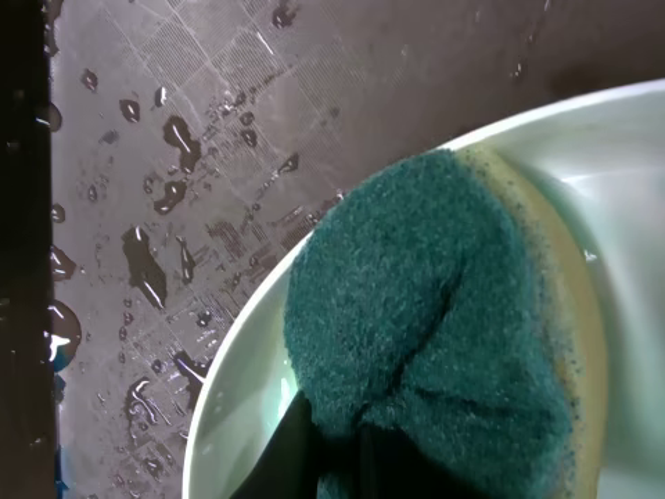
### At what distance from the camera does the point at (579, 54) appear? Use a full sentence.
Judging by eye, the point at (579, 54) is 8 cm from the camera.

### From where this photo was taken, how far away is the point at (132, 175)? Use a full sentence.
From the lens, the point at (132, 175) is about 11 cm away.

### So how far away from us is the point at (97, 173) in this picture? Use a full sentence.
In this image, the depth of the point at (97, 173) is roughly 11 cm.

